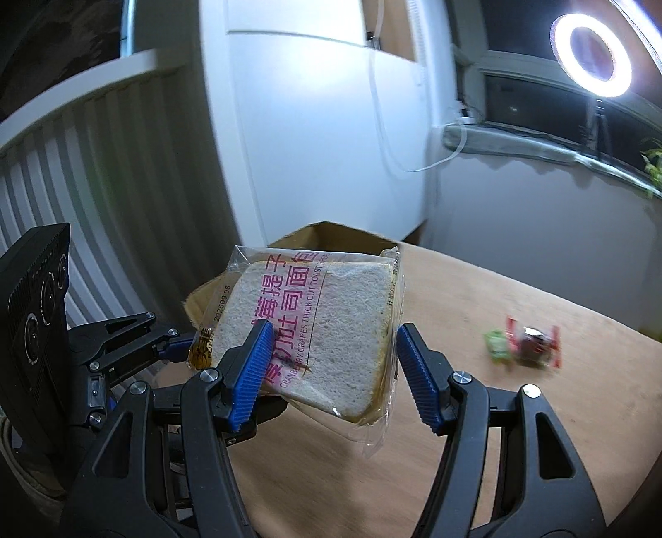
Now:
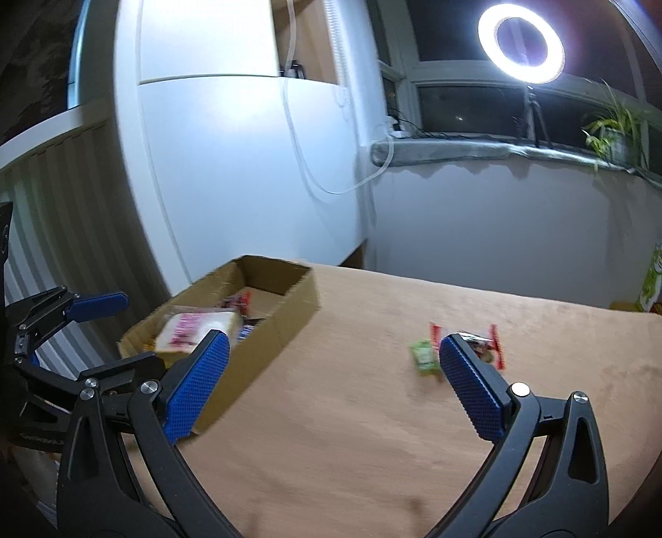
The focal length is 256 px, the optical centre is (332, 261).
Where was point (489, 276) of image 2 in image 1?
[537, 277]
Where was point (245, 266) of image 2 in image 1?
[322, 232]
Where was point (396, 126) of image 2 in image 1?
[464, 112]
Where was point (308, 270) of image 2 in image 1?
[395, 245]
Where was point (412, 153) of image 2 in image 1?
[483, 142]
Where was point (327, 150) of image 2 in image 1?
[404, 126]
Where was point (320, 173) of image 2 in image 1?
[396, 148]
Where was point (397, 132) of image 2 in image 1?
[465, 118]
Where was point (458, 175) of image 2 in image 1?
[524, 173]
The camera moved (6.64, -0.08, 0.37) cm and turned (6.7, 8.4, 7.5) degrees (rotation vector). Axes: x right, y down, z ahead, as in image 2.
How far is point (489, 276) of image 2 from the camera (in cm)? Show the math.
Match in image 1: (537, 277)
Lens distortion: too large to triangulate
Depth ≈ 69.3 cm
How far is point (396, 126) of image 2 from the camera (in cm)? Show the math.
Match in image 1: (464, 112)
Lens distortion: too large to triangulate
Depth ≈ 94.7 cm
